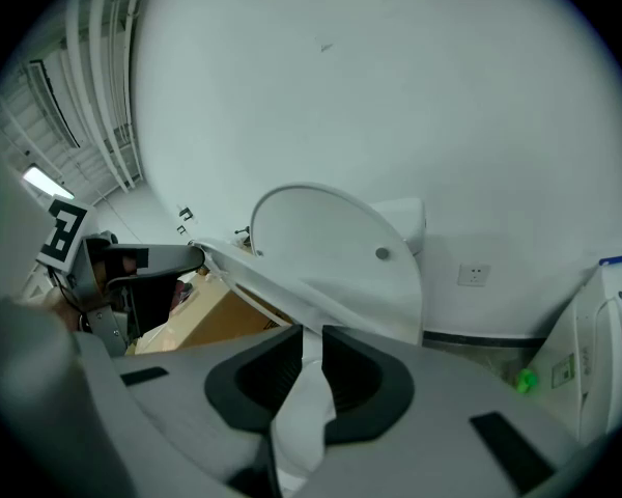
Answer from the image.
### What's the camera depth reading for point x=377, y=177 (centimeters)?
31.9 centimetres.

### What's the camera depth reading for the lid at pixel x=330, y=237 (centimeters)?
20.0 centimetres.

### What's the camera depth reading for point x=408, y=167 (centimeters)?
26.9 centimetres.

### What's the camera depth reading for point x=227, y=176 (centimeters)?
61.3 centimetres.

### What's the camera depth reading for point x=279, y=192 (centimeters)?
20.9 centimetres.

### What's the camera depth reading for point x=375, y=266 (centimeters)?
18.1 centimetres.

